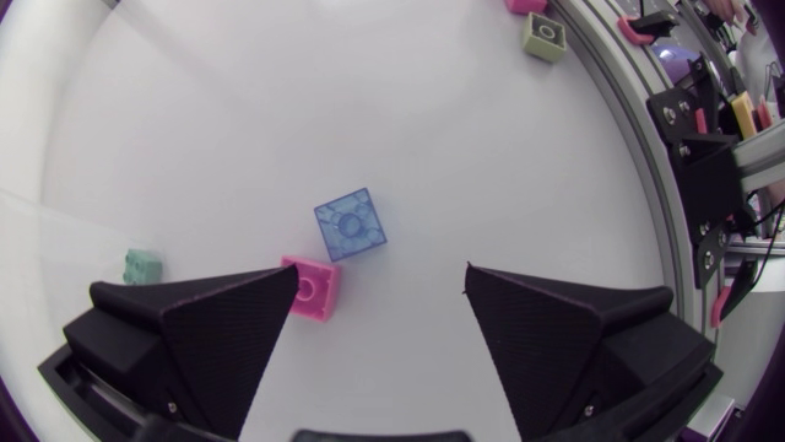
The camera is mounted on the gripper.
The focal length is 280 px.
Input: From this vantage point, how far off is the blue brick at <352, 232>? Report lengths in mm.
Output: 146 mm.
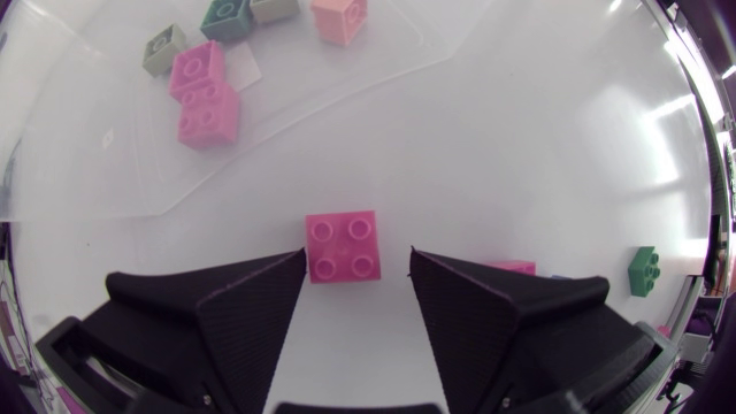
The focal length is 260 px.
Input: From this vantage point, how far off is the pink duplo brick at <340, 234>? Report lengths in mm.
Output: 110 mm.
